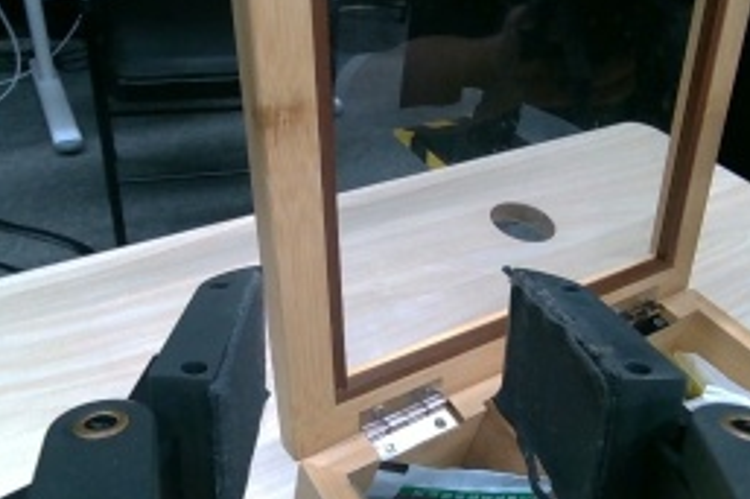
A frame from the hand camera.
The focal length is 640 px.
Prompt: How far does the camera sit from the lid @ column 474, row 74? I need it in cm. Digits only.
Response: 21.5

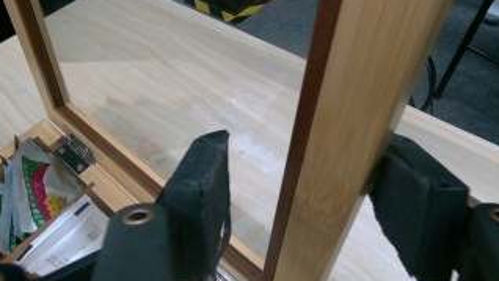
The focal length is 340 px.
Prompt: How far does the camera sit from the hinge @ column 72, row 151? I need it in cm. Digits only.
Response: 23.4

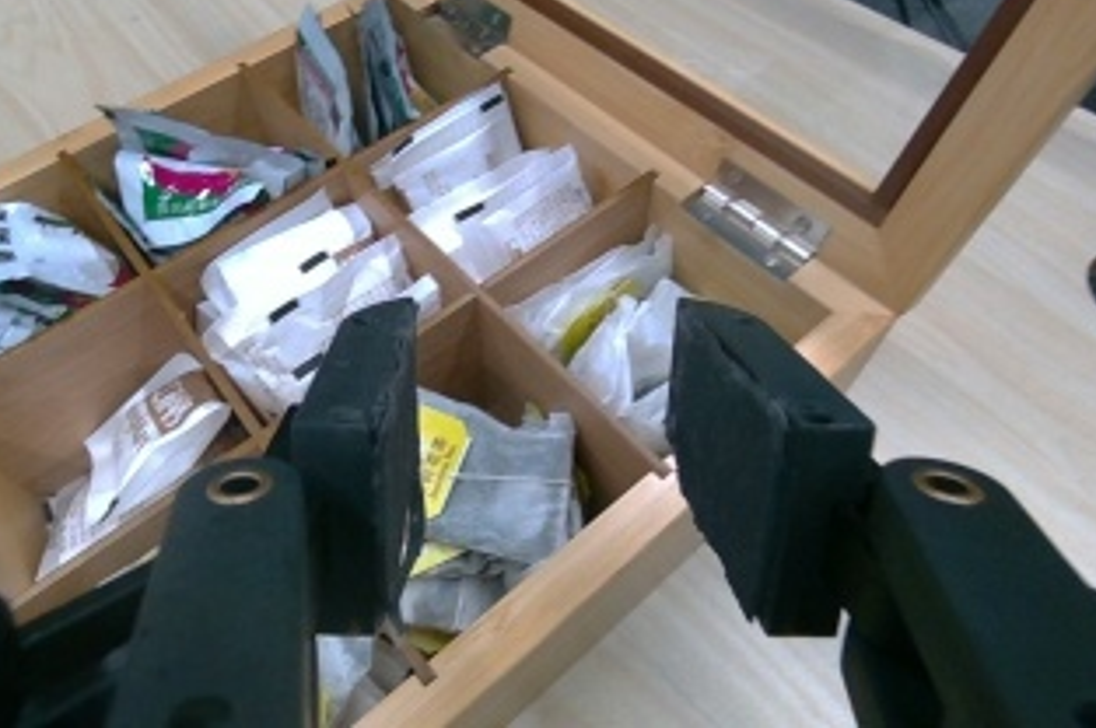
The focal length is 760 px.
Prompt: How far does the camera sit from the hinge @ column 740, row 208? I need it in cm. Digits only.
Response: 22.7

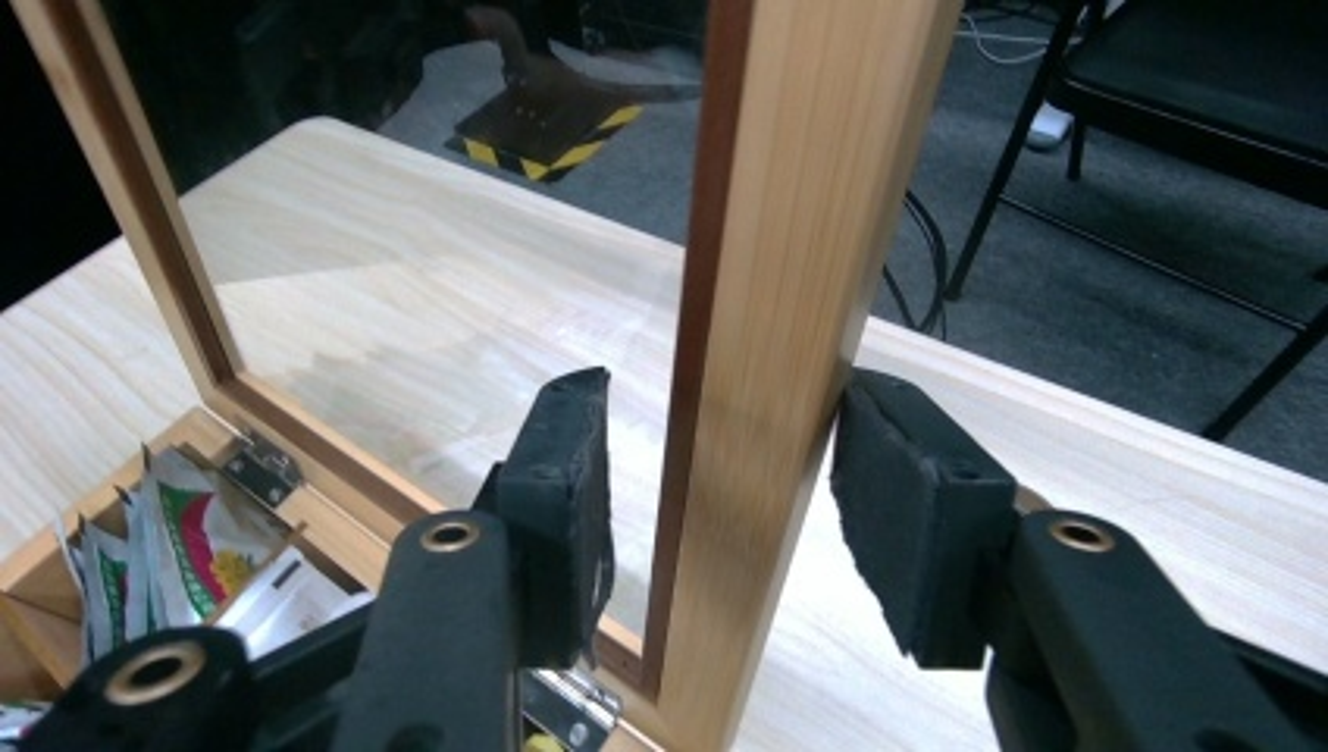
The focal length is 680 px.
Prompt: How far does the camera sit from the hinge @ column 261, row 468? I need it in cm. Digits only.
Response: 24.0

